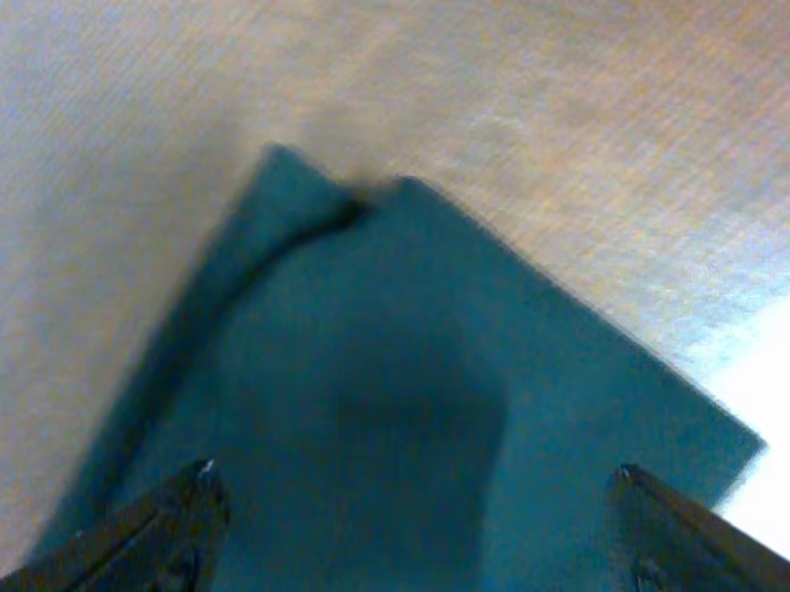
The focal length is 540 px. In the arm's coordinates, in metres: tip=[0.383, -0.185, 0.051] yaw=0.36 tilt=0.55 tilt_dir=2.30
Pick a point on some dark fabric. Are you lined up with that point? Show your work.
Dark fabric: pixel (420, 405)
Where the gripper would land: (459, 433)
Offset right in the picture ≈ -0.011 m
Offset up in the picture ≈ 0.007 m
Picture right, in the arm's axes = (cos(yaw), sin(yaw)) = (cos(0.36), sin(0.36)) = (0.936, 0.352)
Picture up, in the arm's axes = (-sin(yaw), cos(yaw)) = (-0.352, 0.936)
Move = offset right × picture right + offset up × picture up = -0.011 × (0.936, 0.352) + 0.007 × (-0.352, 0.936) = (-0.013, 0.003) m
Target = tip + move = (0.383, -0.185) + (-0.013, 0.003) = (0.370, -0.182) m
Distance to move = √((-0.013)² + 0.003²) = 0.013 m
Lined up (within 0.02 m)? 0.013 < 0.02, so yes
